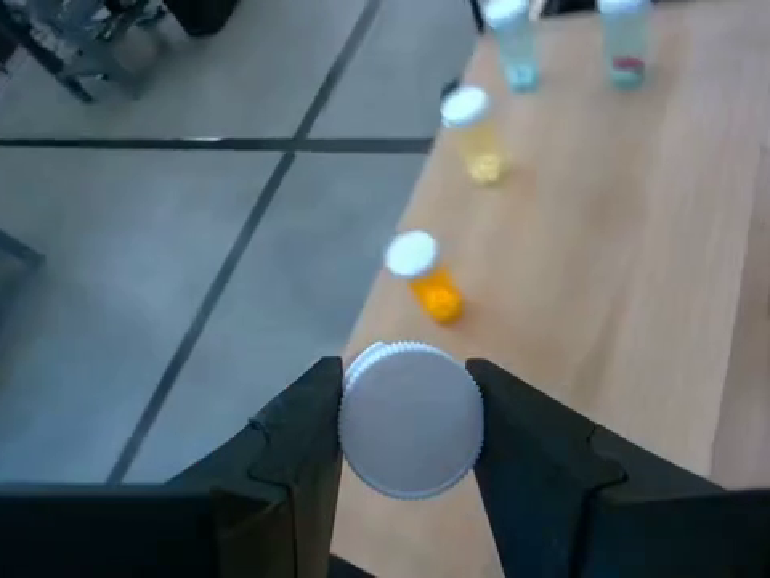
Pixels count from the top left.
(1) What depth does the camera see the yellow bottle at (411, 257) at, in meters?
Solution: Around 0.257 m
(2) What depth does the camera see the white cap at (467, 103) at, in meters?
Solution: Around 0.295 m
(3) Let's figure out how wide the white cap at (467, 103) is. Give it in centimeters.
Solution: Around 2.7 cm
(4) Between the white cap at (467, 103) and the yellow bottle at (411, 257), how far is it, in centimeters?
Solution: Around 10.4 cm
